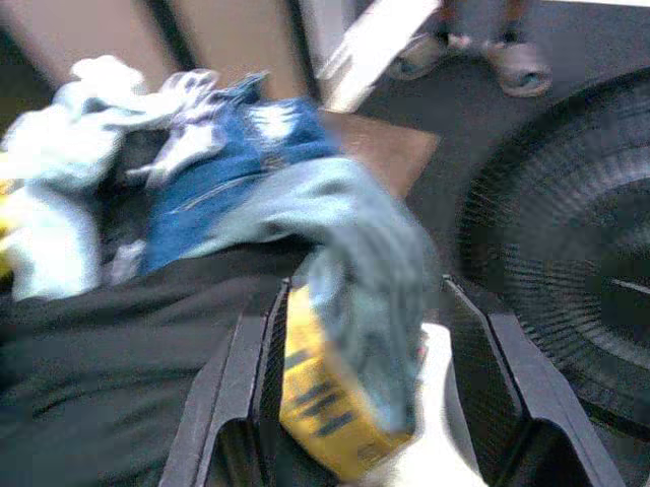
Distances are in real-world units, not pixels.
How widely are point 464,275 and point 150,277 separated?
13.08 inches

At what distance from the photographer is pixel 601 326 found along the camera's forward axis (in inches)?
15.07

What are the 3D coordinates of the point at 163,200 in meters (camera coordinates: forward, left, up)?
(0.243, 0.096, 0.025)

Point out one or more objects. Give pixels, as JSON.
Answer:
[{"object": "yellow band", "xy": [327, 397]}]

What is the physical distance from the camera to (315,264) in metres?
0.183

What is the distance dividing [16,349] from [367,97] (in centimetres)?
113.9

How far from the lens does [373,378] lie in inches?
7.46

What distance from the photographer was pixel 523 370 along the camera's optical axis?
0.234 feet

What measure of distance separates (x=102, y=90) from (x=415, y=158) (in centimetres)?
85.9

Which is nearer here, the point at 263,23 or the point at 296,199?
the point at 296,199

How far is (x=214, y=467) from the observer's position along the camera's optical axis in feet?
0.210

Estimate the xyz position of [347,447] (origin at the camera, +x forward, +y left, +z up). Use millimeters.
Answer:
(191, -11, -95)

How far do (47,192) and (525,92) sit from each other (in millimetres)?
1153

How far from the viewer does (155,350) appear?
17.9 cm

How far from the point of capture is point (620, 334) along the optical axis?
37.7cm

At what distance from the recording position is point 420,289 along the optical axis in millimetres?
211

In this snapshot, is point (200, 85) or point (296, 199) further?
point (200, 85)

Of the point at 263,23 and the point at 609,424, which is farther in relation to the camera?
the point at 263,23
